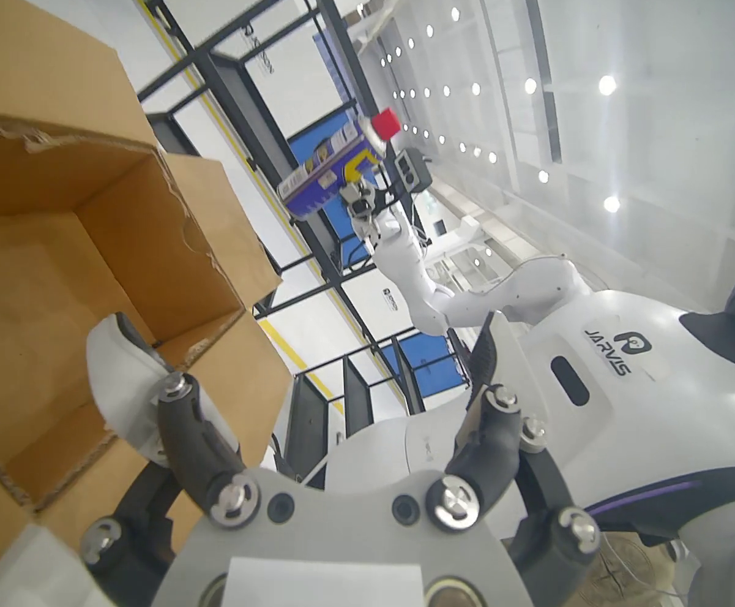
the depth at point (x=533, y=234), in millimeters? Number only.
5587
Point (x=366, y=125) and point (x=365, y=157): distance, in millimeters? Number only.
38
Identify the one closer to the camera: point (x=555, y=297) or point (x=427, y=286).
point (x=555, y=297)
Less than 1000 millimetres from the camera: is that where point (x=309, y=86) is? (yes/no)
No
